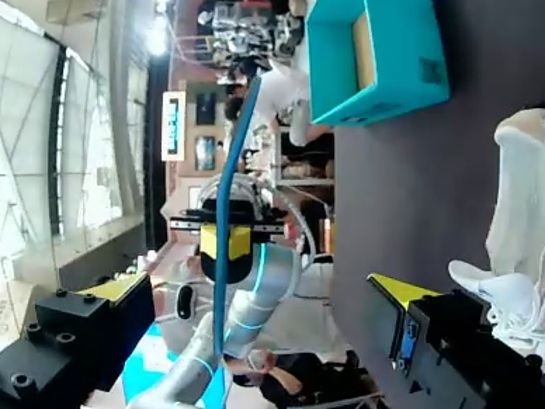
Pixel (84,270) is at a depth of 16.9 ft.
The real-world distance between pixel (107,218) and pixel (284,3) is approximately 19.8 ft.
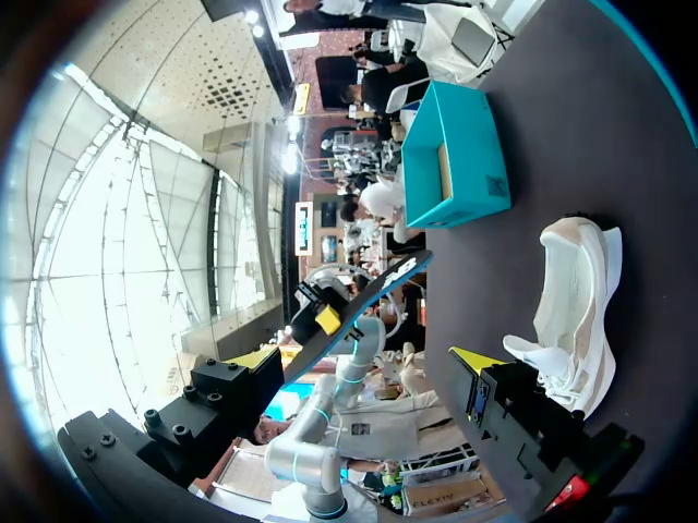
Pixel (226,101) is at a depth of 12.3 ft.
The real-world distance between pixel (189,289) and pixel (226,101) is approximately 15.4 ft.
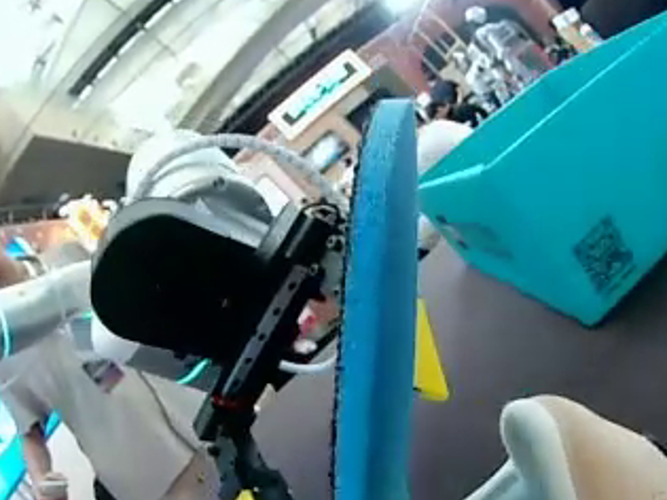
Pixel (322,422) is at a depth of 1.8 ft.
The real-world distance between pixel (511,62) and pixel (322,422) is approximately 15.2 ft.
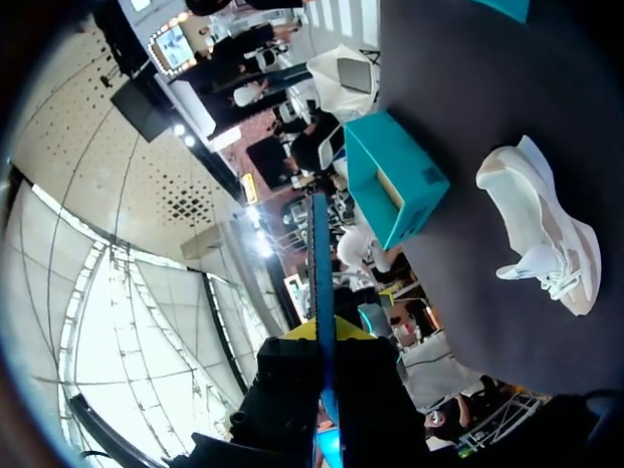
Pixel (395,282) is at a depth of 8.8 ft.
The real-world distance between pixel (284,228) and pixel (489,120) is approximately 23.2 ft.
